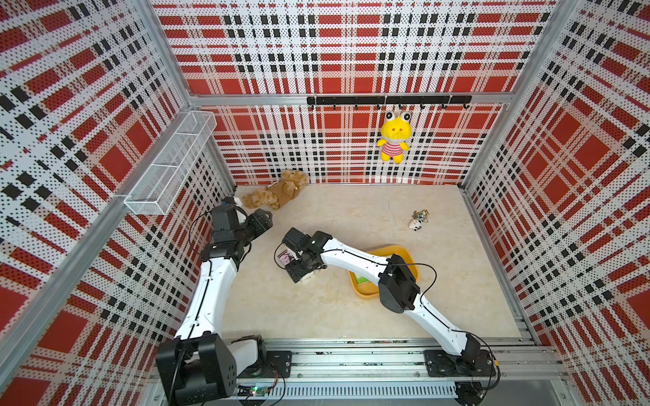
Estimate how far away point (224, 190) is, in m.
1.24
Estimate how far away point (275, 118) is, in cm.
99.8
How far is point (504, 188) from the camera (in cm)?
100.8
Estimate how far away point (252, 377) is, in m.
0.72
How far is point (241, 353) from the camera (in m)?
0.56
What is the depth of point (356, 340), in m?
0.82
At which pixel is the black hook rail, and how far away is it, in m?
(333, 100), 0.896 m
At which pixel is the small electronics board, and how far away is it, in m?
(256, 390), 0.703 m
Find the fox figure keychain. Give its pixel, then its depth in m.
(424, 215), 1.102 m
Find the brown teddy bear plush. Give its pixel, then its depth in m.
(275, 195), 1.074 m
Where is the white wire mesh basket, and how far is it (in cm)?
(152, 194), 69.3 cm
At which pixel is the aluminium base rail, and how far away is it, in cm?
(389, 369), 74.5 cm
